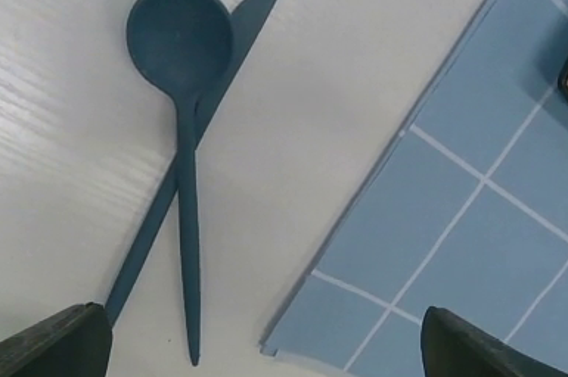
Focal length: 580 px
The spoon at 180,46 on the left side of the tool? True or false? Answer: True.
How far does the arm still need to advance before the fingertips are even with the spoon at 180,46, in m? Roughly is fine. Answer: ~0.12 meters.
